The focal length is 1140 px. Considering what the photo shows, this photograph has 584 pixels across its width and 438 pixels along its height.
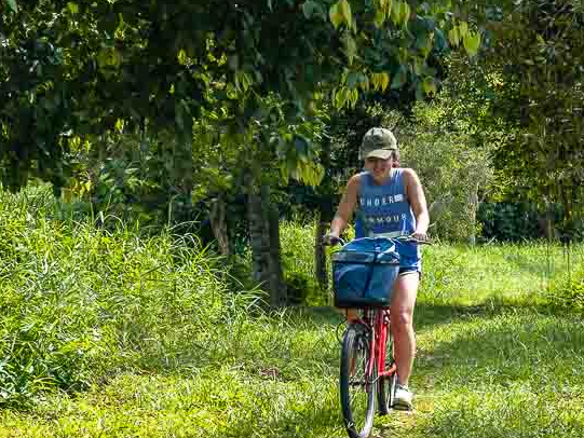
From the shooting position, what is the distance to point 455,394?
8.70 meters

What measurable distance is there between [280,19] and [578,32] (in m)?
9.06

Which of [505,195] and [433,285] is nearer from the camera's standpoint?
[505,195]

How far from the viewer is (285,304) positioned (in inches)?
686

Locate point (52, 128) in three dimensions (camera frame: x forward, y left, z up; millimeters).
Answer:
(5559, 1135, 430)

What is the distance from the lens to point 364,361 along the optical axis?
738cm

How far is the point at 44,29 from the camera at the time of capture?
592 centimetres

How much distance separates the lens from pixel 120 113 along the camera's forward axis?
5.36 m

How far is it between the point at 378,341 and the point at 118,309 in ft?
12.0

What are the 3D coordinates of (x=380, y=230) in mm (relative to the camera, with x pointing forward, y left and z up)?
(7694, -597, -77)

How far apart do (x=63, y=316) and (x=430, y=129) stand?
1611 cm

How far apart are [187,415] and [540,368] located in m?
3.19

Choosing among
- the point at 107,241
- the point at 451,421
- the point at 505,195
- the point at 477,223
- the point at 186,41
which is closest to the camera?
the point at 186,41

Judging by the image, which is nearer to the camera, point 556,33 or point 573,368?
point 573,368

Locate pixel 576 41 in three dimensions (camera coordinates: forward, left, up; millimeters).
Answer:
(13273, -3363, 2099)

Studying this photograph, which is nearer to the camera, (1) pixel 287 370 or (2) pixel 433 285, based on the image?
(1) pixel 287 370

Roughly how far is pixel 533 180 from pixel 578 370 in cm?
863

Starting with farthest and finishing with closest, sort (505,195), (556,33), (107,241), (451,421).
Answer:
1. (505,195)
2. (556,33)
3. (107,241)
4. (451,421)

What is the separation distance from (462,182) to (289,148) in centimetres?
2320

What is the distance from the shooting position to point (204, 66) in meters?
5.14

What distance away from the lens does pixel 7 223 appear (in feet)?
33.6

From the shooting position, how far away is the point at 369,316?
7.59m

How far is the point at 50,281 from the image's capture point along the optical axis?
31.4 ft
